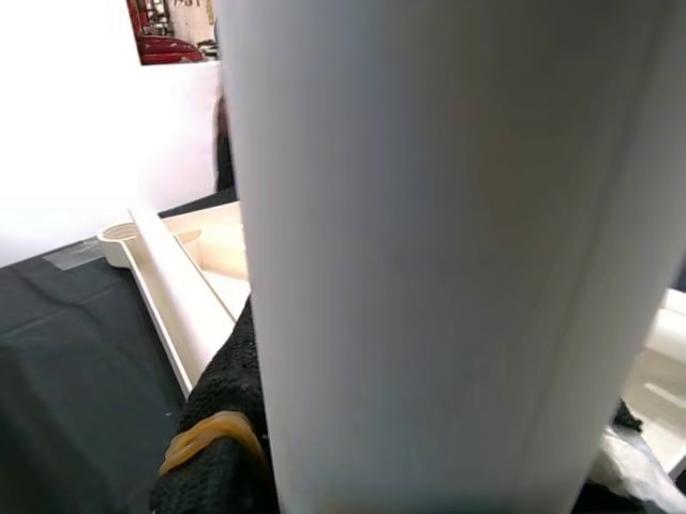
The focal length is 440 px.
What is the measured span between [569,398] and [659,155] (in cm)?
3.0

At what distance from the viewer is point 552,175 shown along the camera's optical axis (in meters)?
0.039

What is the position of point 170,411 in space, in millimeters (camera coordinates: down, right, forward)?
(92, -102, 256)

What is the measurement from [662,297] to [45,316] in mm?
406

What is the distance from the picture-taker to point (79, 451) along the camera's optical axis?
23.5 cm

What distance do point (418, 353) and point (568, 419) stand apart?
2.4cm

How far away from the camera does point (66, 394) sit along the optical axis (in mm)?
270

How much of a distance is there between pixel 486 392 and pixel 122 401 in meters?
0.272

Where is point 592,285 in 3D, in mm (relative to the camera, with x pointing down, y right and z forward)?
(3, 26, 45)

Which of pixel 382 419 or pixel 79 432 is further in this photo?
pixel 79 432

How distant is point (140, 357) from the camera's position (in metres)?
0.296

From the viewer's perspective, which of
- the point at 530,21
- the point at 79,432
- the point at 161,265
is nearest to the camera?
the point at 530,21

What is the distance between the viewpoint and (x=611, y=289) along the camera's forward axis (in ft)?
0.152

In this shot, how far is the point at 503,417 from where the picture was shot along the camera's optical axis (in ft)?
0.170

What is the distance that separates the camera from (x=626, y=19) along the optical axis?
3.5 cm

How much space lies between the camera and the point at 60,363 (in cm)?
29.5

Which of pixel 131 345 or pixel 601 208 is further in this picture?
pixel 131 345

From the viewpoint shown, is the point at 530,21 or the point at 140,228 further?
the point at 140,228

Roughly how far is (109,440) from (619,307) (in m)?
0.268

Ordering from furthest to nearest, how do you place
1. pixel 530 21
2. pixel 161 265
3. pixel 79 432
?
1. pixel 161 265
2. pixel 79 432
3. pixel 530 21

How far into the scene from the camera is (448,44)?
35mm

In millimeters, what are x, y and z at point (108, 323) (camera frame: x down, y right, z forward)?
(52, -180, 332)
